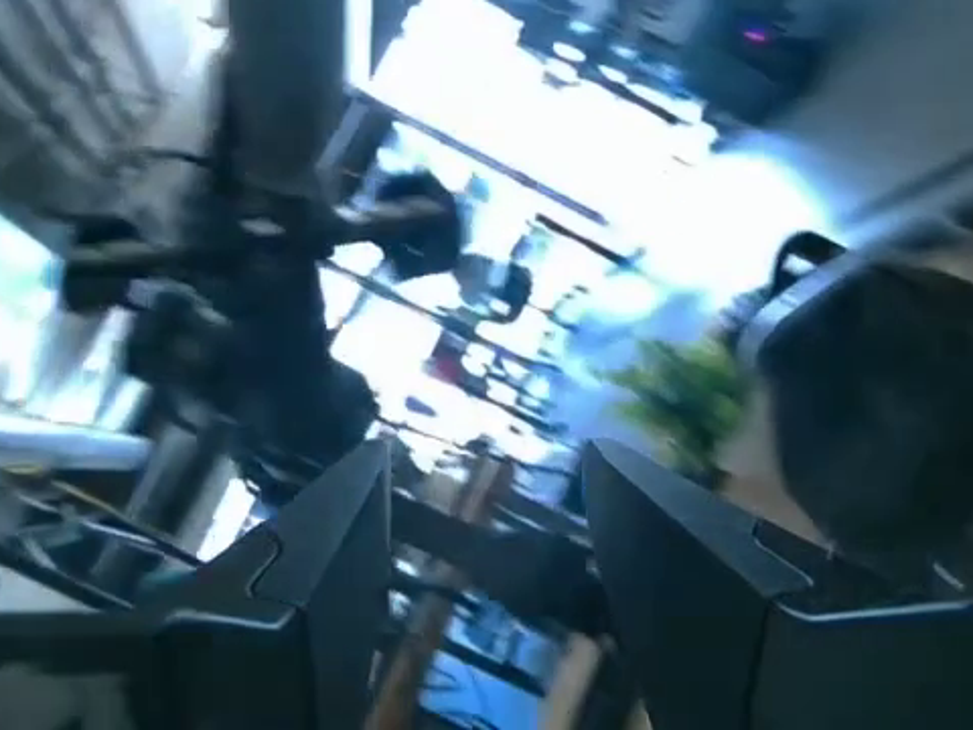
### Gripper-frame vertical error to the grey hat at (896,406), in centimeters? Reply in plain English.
It's 8.8 cm down.

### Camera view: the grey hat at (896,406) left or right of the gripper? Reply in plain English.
Looks like right.

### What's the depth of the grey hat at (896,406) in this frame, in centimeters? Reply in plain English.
34.9 cm from the camera.

